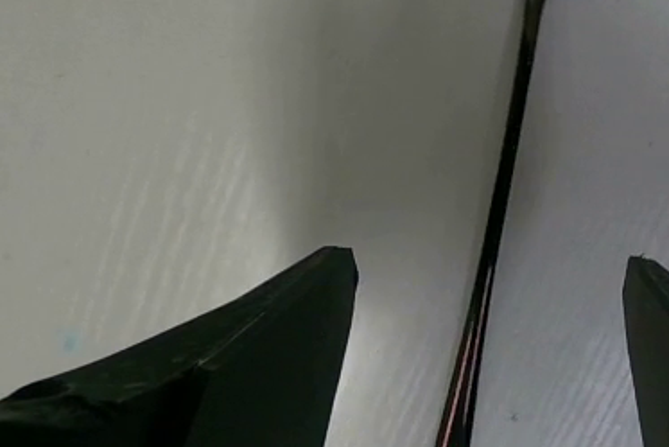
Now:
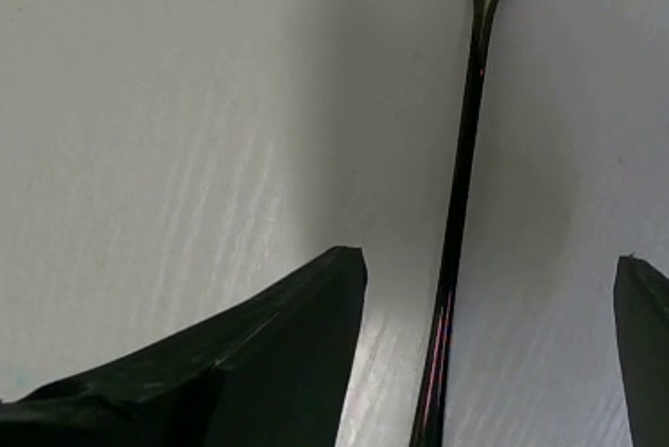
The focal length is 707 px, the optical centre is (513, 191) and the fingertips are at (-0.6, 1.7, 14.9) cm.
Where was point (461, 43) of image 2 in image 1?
[510, 36]
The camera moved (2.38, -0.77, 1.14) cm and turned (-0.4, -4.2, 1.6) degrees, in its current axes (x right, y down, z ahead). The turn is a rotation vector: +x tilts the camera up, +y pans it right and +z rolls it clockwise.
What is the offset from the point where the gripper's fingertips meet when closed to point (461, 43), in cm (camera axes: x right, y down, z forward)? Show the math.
Same point in image 1: (510, 36)
Lens distortion: small
Corrected for the turn = (510, 36) rotated by (0.4, 4.2, -1.6) degrees = (558, 30)
Parallax in x = 558 - 461 = 97 px
Pixels from centre = 558 - 513 = 45 px
Depth = (focal length * move right - pixels from centre * move ahead) / parallax = (707 * 2.38 - 45 * 1.14) / 97 = (1682.66 - 51.3) / 97 = 1631.36 / 97 = 16.8 cm
Right of the camera = (x - centre x) * depth / focal length = (461 - 513) * 16.8 / 707 = -1.2 cm
Down from the camera = (y - centre y) * depth / focal length = (43 - 191) * 16.8 / 707 = -3.5 cm
Offset = (right, down, depth) - fingertips = (-1.2, -3.5, 16.8) - (-0.6, 1.7, 14.9) = (-0.6, -5.2, 1.9) cm
Is that point where the fingertips would close? no
